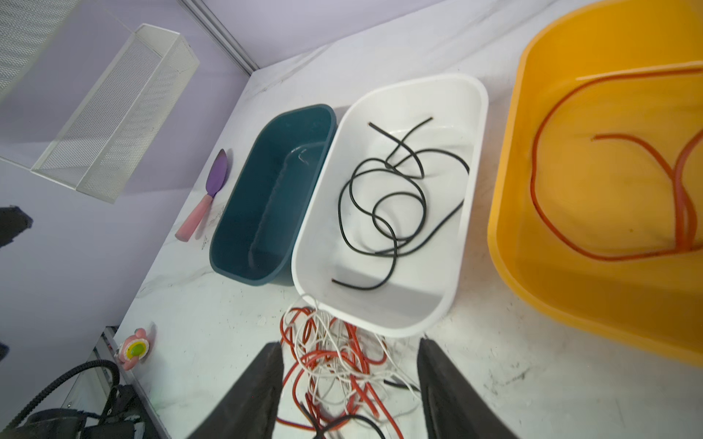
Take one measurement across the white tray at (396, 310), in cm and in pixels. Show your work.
True size ~ 24.6 cm
Edges: (364, 328), (410, 80)
Apparent size = sqrt((410 - 364)**2 + (328 - 80)**2) = 252 px
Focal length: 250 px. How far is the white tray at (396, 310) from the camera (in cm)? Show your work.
Distance from the camera = focal length * true size / apparent size = 250 * 24.6 / 252 = 24.4 cm
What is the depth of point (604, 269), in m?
0.182
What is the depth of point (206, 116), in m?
0.670
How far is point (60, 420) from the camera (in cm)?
28.7
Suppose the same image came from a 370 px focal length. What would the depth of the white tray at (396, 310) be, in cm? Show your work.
Distance from the camera = focal length * true size / apparent size = 370 * 24.6 / 252 = 36.1 cm
